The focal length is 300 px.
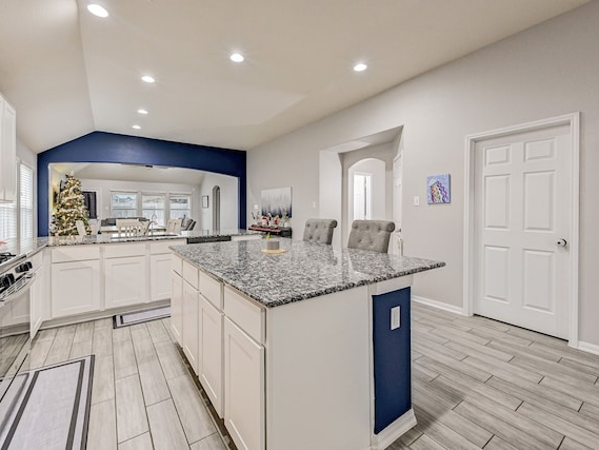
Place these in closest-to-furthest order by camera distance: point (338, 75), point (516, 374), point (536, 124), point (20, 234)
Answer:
point (516, 374) → point (536, 124) → point (338, 75) → point (20, 234)

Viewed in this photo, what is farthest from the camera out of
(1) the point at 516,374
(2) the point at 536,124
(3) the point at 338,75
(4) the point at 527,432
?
(3) the point at 338,75

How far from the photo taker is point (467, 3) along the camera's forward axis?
99.2 inches

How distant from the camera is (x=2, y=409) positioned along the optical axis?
164 cm

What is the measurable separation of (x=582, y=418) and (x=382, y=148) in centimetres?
410

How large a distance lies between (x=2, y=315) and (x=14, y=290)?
0.87 feet

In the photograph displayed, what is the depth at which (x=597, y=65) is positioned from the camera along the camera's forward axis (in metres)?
2.53

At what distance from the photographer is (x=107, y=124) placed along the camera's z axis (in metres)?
5.41

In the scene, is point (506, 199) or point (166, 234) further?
point (166, 234)

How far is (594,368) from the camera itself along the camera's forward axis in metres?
2.31

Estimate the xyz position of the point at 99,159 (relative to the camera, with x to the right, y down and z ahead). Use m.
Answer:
(-3.94, -1.28, 5.80)

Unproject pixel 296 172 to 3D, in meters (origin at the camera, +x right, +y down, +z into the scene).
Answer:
(-0.07, -1.06, 6.01)

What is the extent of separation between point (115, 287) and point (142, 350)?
1.13 m

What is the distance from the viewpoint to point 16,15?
214cm

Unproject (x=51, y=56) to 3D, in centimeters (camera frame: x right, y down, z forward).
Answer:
(-241, -163, 285)

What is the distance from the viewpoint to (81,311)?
3.18m

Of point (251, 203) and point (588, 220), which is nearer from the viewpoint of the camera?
point (588, 220)

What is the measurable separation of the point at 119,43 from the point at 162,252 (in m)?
2.26

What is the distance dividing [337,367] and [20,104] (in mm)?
4434

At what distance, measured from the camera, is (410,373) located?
172 centimetres

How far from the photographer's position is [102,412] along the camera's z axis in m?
1.79

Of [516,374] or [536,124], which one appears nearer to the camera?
[516,374]

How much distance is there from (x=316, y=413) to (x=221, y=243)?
194cm
